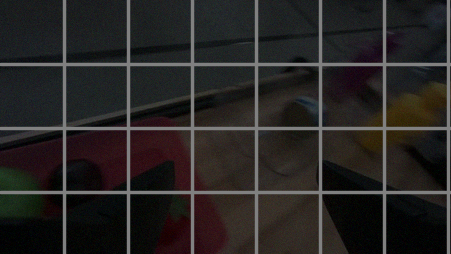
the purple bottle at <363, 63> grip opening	0.068 m.
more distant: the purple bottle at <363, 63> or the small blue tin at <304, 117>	The purple bottle.
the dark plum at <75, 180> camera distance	0.257 m.
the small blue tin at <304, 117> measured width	0.089 m.
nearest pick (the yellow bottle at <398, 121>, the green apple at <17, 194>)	The green apple.
